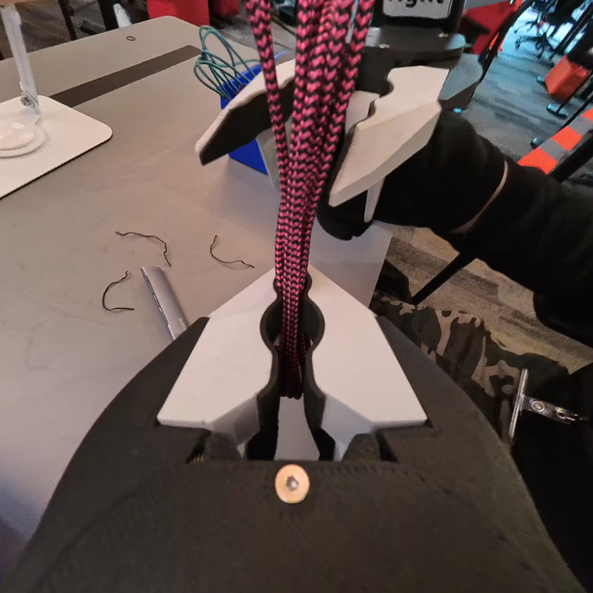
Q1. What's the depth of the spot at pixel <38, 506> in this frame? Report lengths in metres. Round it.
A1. roughly 0.21 m

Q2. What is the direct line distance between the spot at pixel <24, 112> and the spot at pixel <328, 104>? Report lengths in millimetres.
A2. roughly 588 mm

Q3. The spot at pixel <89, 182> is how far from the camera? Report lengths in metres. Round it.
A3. roughly 0.38 m

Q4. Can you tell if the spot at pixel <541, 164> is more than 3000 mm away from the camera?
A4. no

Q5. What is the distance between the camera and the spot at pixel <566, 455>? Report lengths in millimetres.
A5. roughly 243 mm

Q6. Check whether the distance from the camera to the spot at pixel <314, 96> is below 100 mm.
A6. yes

